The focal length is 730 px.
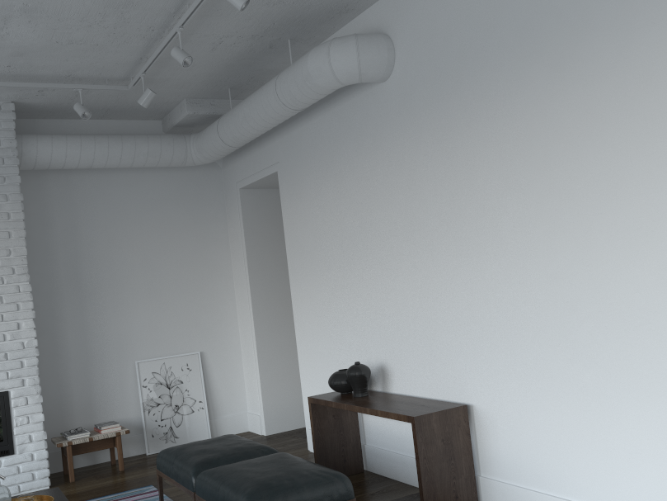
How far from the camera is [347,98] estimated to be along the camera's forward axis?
5274 mm

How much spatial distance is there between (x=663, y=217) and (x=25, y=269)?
499 cm

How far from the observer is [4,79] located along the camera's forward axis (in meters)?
5.61

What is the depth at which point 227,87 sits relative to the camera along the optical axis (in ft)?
21.2

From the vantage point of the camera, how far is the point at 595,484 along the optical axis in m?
3.49

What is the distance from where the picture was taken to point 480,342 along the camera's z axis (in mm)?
4177

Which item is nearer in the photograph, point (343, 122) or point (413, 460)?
point (413, 460)

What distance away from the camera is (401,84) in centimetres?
466

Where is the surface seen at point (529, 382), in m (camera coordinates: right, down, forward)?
(1.04, 0.70, 3.84)

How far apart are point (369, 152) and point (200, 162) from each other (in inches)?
98.6

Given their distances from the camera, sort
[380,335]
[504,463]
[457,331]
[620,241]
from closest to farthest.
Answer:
[620,241] < [504,463] < [457,331] < [380,335]

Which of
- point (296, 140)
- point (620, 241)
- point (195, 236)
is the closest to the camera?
point (620, 241)

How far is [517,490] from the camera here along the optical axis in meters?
3.97

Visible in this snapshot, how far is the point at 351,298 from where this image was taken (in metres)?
5.45

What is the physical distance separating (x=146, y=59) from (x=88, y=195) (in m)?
1.96

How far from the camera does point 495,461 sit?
414cm

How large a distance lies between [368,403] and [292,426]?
9.16 feet

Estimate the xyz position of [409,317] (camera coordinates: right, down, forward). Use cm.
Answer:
(50, 44, 479)

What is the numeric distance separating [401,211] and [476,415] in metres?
1.38

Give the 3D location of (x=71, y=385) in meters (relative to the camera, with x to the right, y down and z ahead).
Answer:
(-2.40, 1.23, 6.75)

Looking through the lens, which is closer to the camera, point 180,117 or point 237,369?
point 180,117

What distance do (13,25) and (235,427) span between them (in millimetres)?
4376

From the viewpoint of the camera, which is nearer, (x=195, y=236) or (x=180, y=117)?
(x=180, y=117)
